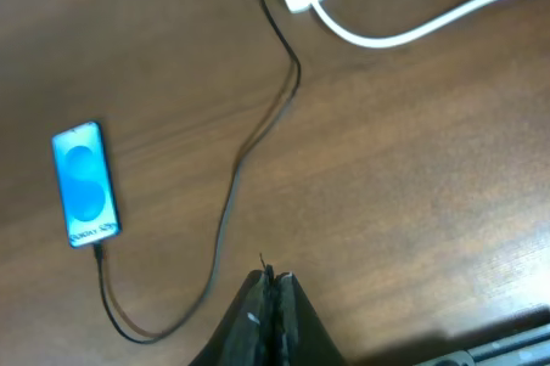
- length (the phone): 15.8 centimetres
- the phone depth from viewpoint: 51.0 centimetres
